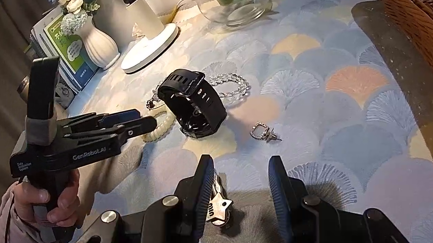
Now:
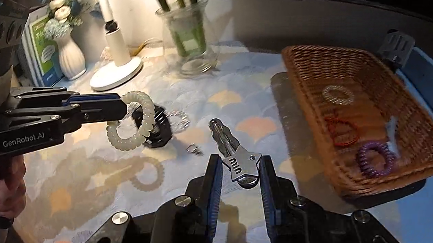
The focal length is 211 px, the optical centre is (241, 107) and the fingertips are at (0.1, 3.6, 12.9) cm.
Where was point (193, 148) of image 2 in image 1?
[261, 132]
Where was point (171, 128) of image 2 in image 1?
[223, 103]
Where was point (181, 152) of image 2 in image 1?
[242, 140]
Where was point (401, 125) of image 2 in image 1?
out of view
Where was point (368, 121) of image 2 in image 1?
out of view
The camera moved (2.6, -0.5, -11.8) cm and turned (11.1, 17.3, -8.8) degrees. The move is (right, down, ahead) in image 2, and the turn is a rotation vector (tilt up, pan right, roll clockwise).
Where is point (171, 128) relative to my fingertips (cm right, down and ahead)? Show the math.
In image 1: (223, 103)
Lens distortion: too large to triangulate
Estimated depth: about 29.5 cm
Right of the camera: about -10.2 cm
Down from the camera: about 3.1 cm
Offset = (right, down, depth) - fingertips = (-10.2, 3.1, 29.5) - (0.1, 3.6, 12.9) = (-10.3, -0.5, 16.6) cm
If I closed now, would that point be between the fingertips? no
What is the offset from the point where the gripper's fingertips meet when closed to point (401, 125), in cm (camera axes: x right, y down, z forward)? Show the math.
In image 1: out of view, so can't triangulate
Estimated depth: about 25.0 cm
Right of the camera: about 24.2 cm
Down from the camera: about 2.7 cm
Offset = (right, down, depth) - fingertips = (24.2, 2.7, 25.0) - (0.1, 3.6, 12.9) = (24.1, -0.9, 12.1) cm
If I closed now, would that point be between the fingertips? no
